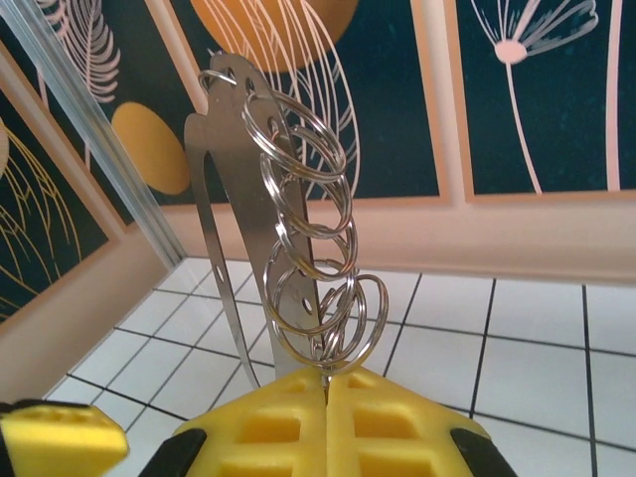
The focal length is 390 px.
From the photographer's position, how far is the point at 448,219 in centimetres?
53.4

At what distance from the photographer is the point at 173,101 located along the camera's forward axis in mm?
614

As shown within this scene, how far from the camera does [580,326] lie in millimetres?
431

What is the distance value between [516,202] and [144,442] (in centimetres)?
54.4

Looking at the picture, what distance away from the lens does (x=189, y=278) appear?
759 mm

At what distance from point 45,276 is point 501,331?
706 mm

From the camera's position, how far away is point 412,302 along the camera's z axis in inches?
21.05

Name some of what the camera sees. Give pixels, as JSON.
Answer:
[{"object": "keyring", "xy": [282, 164]}]

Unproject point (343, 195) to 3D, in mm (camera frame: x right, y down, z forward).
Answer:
(6, -10, 86)

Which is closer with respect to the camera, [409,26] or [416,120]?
[409,26]

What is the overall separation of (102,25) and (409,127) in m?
0.48

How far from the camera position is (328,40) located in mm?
455

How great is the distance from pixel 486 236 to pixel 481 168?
0.10 m

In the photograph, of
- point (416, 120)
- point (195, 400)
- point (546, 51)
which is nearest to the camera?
point (546, 51)

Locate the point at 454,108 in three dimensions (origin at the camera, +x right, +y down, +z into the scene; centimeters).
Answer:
(15.5, -15.2, 44.3)

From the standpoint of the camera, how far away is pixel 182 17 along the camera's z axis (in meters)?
0.52

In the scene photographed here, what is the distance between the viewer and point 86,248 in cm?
71.5
